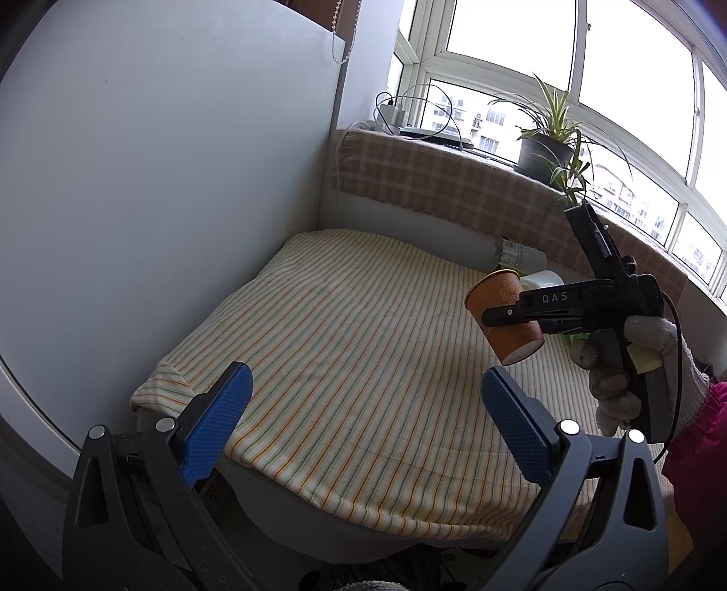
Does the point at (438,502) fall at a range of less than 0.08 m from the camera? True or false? False
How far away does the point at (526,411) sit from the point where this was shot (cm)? About 7.1 cm from the camera.
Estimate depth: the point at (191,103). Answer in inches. I'd estimate 7.3 in.
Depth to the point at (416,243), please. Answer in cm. The point at (416,243) sits about 54.1 cm away.
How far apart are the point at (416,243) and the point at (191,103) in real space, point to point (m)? roughly 0.455 m
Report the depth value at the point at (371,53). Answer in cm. 48.3 cm from the camera.
